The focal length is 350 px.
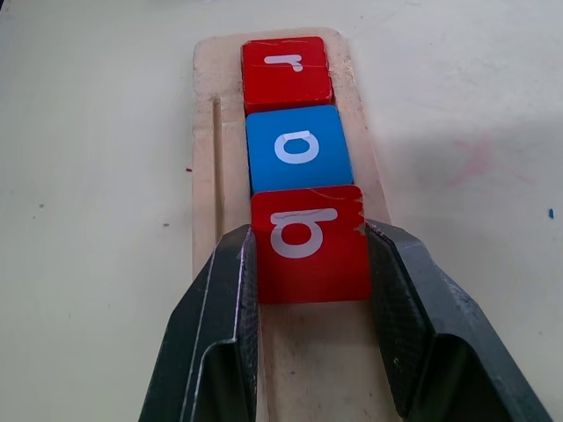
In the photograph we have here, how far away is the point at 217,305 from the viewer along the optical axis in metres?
0.064

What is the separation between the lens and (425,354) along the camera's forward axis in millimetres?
60

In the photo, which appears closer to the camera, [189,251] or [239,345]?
[239,345]

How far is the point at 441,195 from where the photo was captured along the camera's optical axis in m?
0.111

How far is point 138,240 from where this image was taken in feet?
0.355

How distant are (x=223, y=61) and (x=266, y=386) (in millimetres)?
114

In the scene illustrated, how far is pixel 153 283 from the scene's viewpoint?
103mm

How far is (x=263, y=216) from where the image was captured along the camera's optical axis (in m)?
0.095

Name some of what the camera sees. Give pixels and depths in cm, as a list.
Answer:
- wooden tray (207, 132): 12.0 cm

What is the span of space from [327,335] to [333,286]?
1.5cm

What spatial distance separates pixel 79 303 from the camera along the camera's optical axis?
10.2 centimetres

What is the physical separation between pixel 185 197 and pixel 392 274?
70mm

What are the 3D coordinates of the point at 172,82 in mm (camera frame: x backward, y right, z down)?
(-133, -40, -50)

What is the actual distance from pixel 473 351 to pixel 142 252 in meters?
0.090

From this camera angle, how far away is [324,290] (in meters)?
0.087

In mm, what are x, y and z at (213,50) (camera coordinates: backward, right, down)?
(-136, -25, -63)

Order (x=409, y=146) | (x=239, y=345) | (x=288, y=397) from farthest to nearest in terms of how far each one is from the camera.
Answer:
1. (x=409, y=146)
2. (x=288, y=397)
3. (x=239, y=345)
